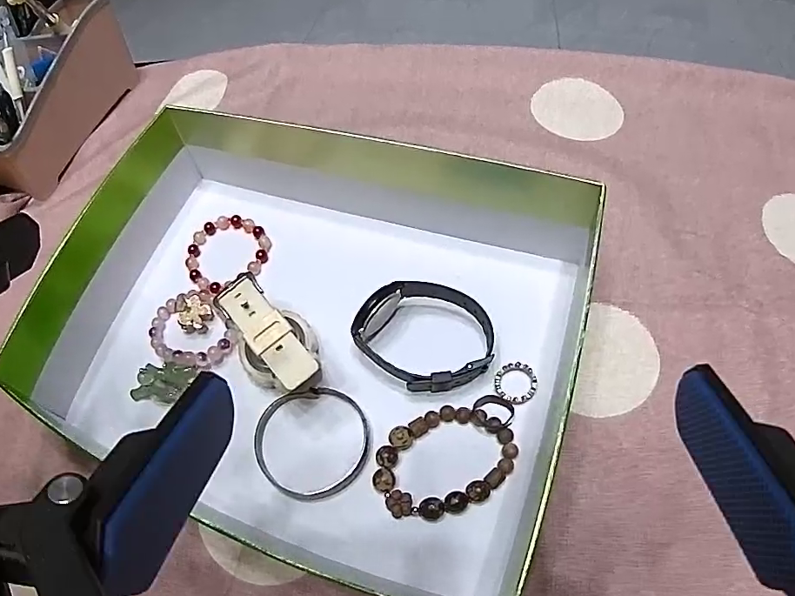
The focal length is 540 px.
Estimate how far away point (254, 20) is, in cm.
133.2
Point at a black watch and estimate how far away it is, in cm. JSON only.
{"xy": [376, 313], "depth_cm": 28.4}
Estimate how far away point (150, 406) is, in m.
0.26
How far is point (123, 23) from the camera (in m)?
1.40
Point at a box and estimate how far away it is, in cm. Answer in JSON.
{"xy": [357, 215], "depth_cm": 33.9}
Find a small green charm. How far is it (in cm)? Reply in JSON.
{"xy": [158, 384], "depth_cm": 26.1}
